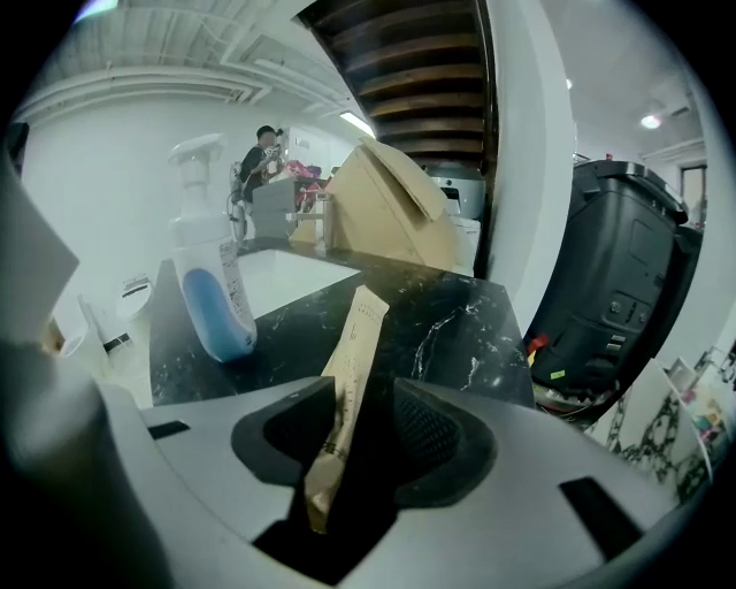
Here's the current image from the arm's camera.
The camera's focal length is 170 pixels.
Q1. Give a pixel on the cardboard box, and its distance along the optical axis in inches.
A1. column 385, row 212, 16.4 inches

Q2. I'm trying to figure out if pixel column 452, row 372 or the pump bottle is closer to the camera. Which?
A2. The pump bottle

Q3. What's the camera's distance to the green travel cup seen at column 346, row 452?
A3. I don't see any green travel cup in this image.

